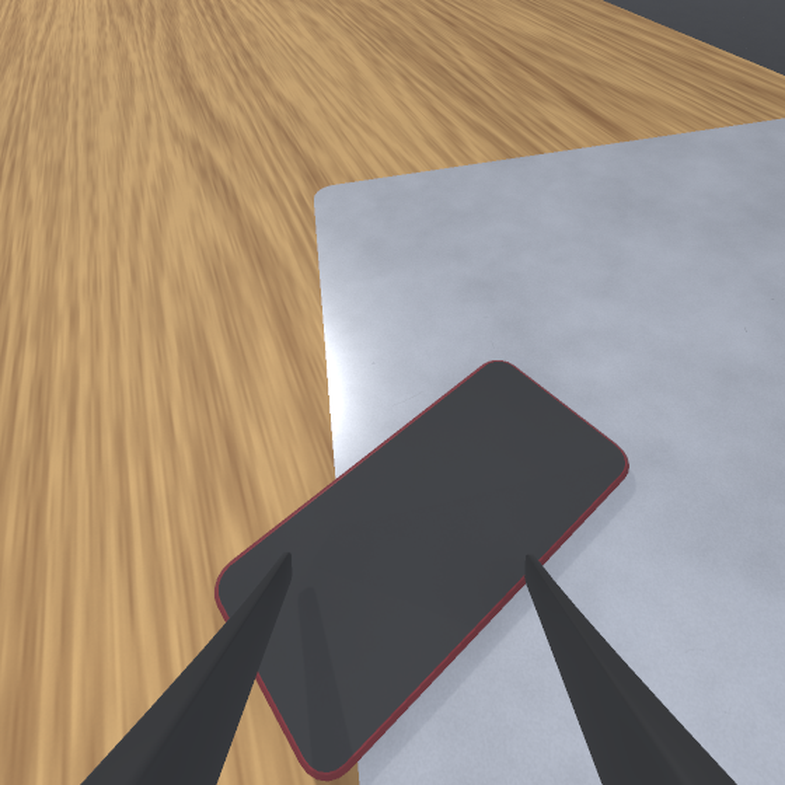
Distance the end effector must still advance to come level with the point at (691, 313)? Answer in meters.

0.085

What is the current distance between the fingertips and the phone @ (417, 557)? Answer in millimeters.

9

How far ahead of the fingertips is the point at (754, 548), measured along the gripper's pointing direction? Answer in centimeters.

1.4

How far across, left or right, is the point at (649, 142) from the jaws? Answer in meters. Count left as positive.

-0.161

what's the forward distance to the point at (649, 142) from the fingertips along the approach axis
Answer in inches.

7.4

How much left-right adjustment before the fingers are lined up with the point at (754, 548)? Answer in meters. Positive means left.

-0.117

